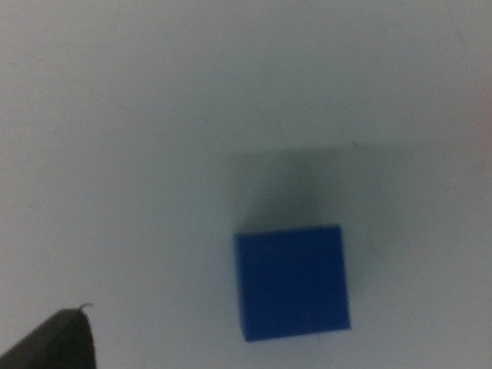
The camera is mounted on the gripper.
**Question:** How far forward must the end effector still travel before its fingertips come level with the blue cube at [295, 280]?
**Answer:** About 164 mm

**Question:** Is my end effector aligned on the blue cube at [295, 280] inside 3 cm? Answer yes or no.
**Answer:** No

